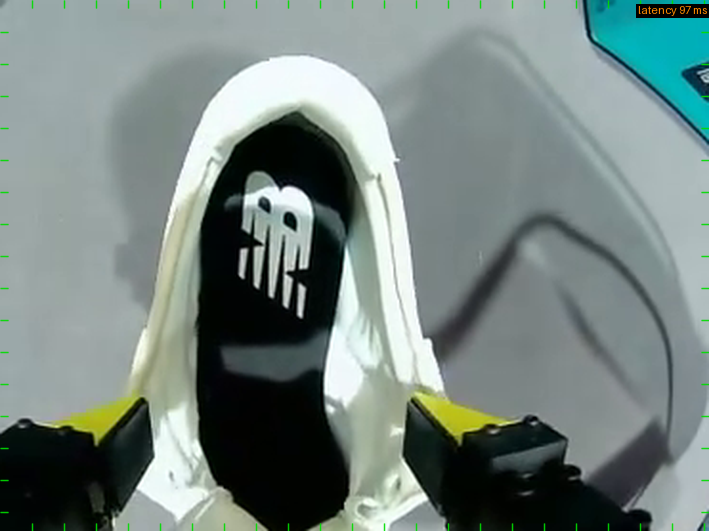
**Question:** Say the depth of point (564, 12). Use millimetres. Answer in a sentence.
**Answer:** From the lens, point (564, 12) is about 245mm away.

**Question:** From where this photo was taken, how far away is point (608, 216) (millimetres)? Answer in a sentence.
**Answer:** The camera's distance to point (608, 216) comes out to 259mm.

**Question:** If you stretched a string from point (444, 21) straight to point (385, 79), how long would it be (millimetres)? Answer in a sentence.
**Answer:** The real-world distance between point (444, 21) and point (385, 79) is approximately 64mm.

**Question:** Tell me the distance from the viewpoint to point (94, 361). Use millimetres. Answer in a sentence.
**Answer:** In camera coordinates, point (94, 361) has a depth of 187mm.

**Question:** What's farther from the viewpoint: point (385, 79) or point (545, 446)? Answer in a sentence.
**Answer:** Of point (385, 79) and point (545, 446), the one with the larger depth is point (385, 79).

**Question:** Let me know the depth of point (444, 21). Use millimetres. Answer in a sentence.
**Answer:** Looking through the camera, point (444, 21) is about 221mm away.

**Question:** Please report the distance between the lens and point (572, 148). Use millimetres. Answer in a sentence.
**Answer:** The image puts point (572, 148) at a depth of 247mm.

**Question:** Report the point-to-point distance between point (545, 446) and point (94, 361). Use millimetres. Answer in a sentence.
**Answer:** As the crow flies, point (545, 446) to point (94, 361) is 217mm.

